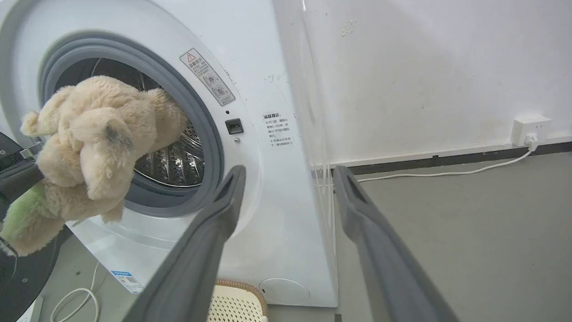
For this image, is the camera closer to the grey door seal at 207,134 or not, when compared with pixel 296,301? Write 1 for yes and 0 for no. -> 1
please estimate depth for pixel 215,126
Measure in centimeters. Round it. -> 33 centimetres
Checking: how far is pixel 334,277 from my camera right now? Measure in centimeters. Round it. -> 47 centimetres
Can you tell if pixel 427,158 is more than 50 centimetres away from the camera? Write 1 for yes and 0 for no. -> 1
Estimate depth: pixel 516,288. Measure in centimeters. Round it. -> 46 centimetres
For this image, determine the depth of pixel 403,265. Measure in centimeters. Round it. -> 6 centimetres
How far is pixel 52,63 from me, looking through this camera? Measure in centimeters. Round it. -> 31 centimetres
